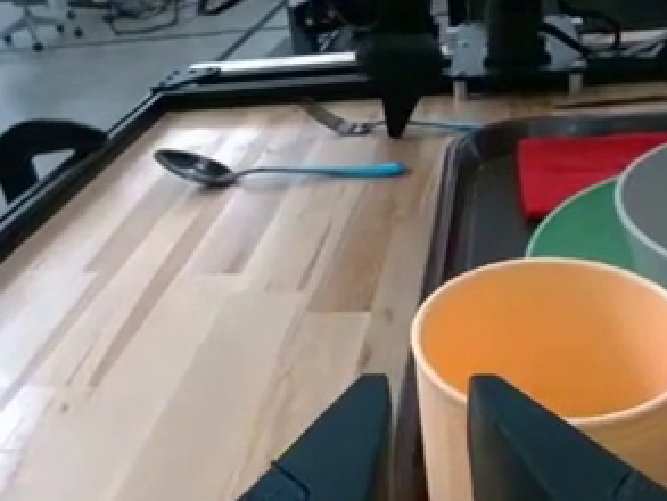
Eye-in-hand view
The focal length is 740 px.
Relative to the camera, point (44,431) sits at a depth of 35.3 cm.
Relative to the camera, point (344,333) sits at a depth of 39.1 cm.
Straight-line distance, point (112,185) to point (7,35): 516.8 cm.
